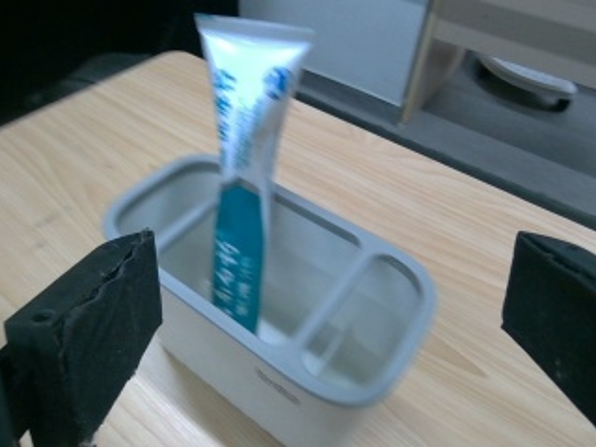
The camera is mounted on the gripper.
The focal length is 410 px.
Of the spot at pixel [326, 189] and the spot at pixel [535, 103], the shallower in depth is the spot at pixel [326, 189].
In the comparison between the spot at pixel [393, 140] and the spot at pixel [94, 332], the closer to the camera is the spot at pixel [94, 332].
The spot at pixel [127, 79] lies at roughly 488 millimetres from the camera.
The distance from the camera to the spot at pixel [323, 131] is 436 millimetres.
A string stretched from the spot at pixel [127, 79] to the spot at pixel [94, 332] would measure 496 millimetres.
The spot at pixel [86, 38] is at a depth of 1467 millimetres.
